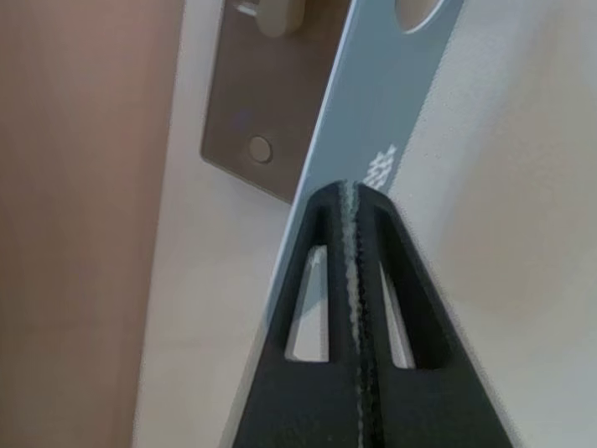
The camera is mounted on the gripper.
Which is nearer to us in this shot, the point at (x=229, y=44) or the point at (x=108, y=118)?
The point at (x=229, y=44).
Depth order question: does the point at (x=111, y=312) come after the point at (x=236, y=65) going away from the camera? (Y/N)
Y.
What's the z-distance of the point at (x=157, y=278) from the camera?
35.9 cm.
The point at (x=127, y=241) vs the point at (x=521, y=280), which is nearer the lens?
The point at (x=521, y=280).
